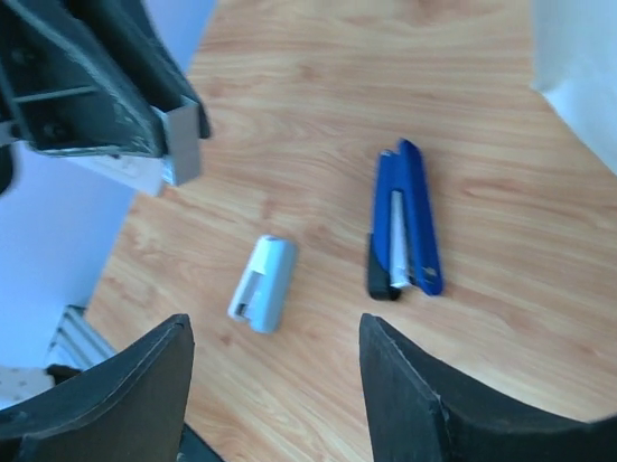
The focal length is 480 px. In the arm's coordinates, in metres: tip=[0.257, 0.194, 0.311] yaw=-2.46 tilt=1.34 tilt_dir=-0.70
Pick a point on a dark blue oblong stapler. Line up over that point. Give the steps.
Dark blue oblong stapler: pixel (403, 243)
Spot straight below the gripper: (522, 407)
Gap right in the picture ≈ -0.065 m
Gap up in the picture ≈ 0.145 m
Picture right, in the arm's axes = (cos(yaw), sin(yaw)) = (cos(-2.46), sin(-2.46)) = (-0.777, -0.630)
Picture up, in the arm's axes = (-sin(yaw), cos(yaw)) = (0.630, -0.777)
Move = gap right · picture right + gap up · picture up = -0.065 · (-0.777, -0.630) + 0.145 · (0.630, -0.777) = (0.142, -0.072) m
New position = tip + move = (0.257, 0.194) + (0.142, -0.072) = (0.399, 0.122) m
Distance to move = √(0.142² + (-0.072)²) = 0.159 m
Lined up before the move (within 0.02 m)? 0.159 ≥ 0.02, so no
